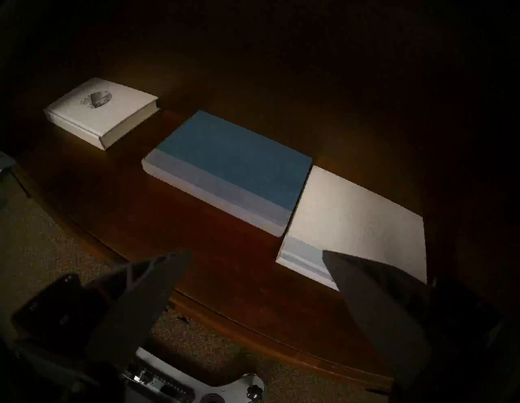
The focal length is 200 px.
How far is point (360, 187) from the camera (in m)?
0.353
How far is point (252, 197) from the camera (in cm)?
28.6
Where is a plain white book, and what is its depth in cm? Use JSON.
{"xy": [357, 219], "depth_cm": 30.9}
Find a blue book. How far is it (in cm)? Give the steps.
Position in the image: (233, 169)
Edge pixels: (168, 136), (297, 199)
Size in pixels = sqrt((297 - 168)**2 + (199 - 136)**2) = 144 px
True size ~ 23.9 cm
Depth = focal length * true size / size in pixels = 200 * 23.9 / 144 = 33.2 cm
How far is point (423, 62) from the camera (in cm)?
18.2
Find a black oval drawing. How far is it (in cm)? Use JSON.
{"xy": [101, 98], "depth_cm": 36.5}
